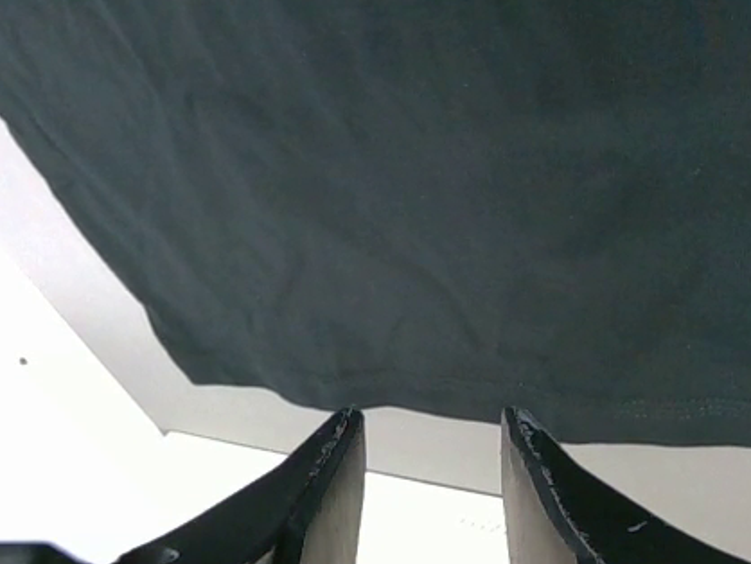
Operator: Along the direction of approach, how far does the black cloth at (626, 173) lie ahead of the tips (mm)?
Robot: About 71 mm.
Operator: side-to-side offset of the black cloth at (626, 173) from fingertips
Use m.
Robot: Right 0.051 m.
